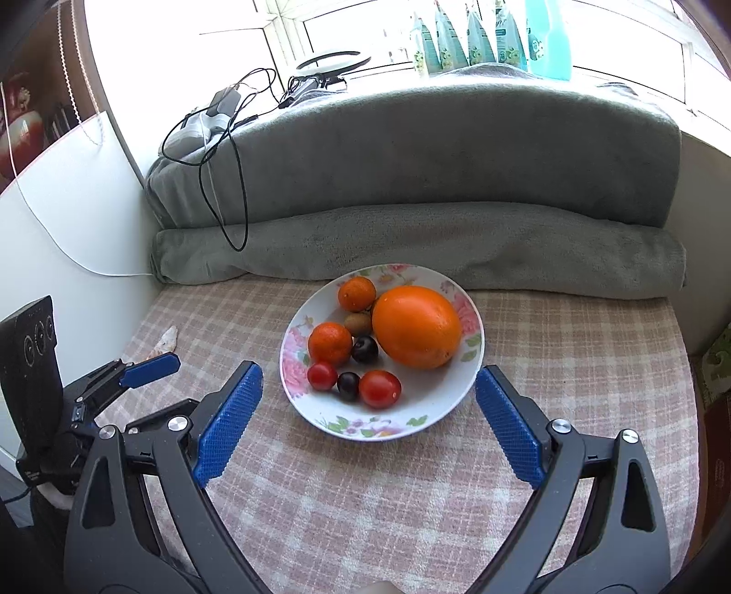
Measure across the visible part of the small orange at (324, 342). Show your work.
Physical size ≈ 3.9 cm
Opposite edges: (308, 340), (352, 346)
Size in pixels = √((352 - 308)² + (346 - 340)²) = 44 px
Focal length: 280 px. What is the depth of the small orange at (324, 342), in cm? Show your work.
Distance from the camera = focal length · physical size / size in pixels = 280 · 3.9 / 44 = 24.8 cm
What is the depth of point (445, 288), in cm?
25.7
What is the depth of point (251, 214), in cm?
38.0
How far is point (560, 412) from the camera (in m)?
0.172
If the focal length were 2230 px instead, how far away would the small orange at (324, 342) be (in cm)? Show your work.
Distance from the camera = focal length · physical size / size in pixels = 2230 · 3.9 / 44 = 197.7 cm
